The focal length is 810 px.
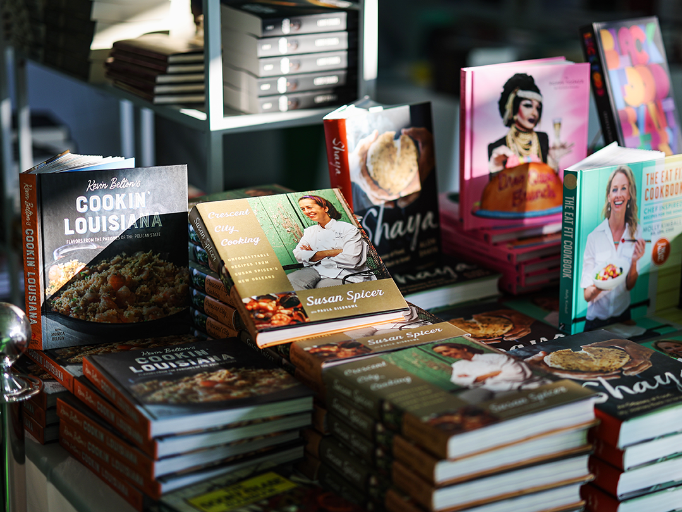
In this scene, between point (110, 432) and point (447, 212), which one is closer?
point (110, 432)

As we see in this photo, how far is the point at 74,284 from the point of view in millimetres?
1315

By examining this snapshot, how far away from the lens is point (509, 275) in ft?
5.23

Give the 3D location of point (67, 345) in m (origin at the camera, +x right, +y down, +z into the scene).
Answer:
(-0.44, 0.14, 1.31)

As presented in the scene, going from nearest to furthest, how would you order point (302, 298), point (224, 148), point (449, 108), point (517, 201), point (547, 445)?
point (547, 445)
point (302, 298)
point (517, 201)
point (449, 108)
point (224, 148)

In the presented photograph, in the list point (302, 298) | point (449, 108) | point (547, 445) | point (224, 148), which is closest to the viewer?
point (547, 445)

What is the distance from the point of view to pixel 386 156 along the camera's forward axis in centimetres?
155

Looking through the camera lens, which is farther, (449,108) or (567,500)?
(449,108)

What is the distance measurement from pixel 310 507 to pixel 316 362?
19cm

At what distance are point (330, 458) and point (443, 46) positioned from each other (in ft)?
15.1

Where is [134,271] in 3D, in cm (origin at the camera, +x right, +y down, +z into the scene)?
(-34, 3, 136)

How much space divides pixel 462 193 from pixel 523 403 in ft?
2.56

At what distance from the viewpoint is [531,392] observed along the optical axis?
96 cm

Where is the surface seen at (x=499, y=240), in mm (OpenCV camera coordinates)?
(322, -32, 1632)

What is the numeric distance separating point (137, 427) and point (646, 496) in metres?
0.65

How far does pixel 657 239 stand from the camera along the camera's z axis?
1505mm

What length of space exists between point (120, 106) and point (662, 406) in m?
2.06

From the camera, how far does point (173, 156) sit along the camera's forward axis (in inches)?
178

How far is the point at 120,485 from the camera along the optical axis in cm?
107

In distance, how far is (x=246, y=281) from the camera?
1210 mm

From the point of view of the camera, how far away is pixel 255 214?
4.31ft

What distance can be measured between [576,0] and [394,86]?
143 cm

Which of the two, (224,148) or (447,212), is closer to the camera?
(447,212)
